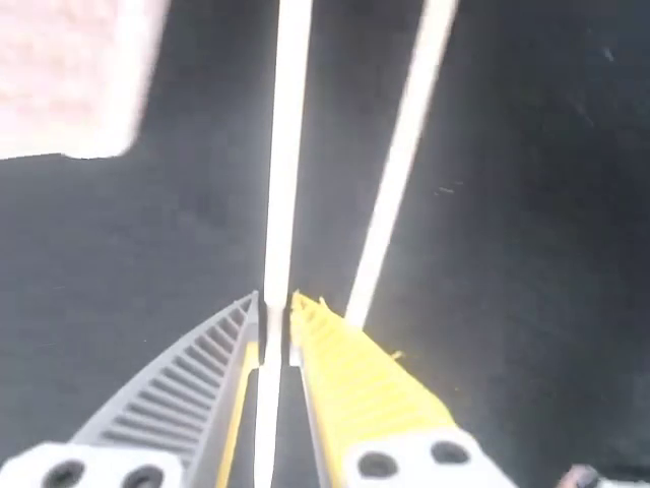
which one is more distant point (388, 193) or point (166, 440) It would be point (388, 193).
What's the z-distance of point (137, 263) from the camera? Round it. Roughly 23 centimetres.
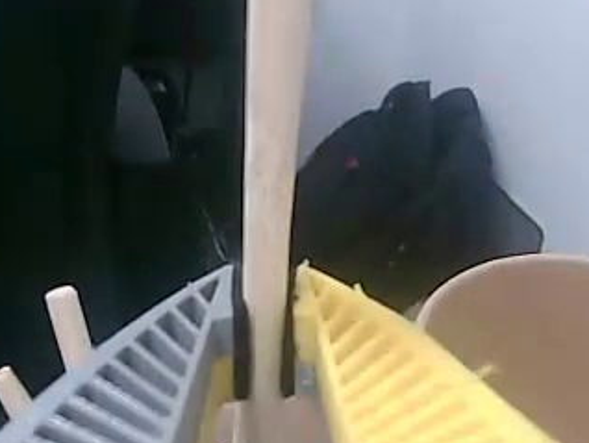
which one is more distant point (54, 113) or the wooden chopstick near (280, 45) It would be point (54, 113).
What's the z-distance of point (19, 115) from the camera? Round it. Roughly 59 centimetres.
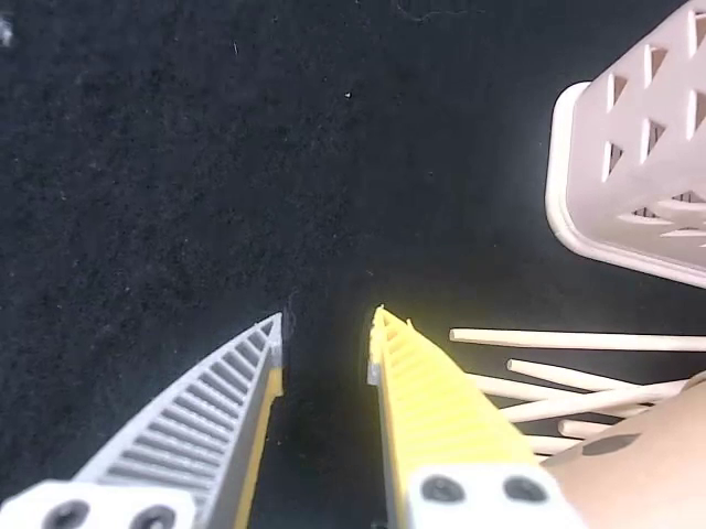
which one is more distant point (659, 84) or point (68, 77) It would be point (68, 77).
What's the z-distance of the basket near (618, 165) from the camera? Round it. Roughly 15 centimetres.
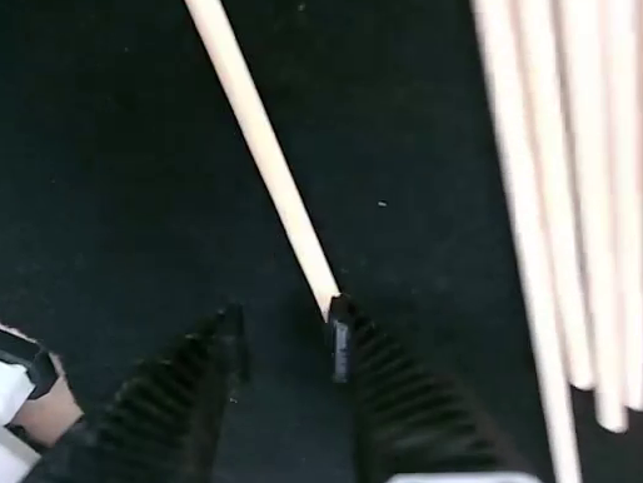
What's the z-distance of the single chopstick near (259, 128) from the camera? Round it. Roughly 12 centimetres.
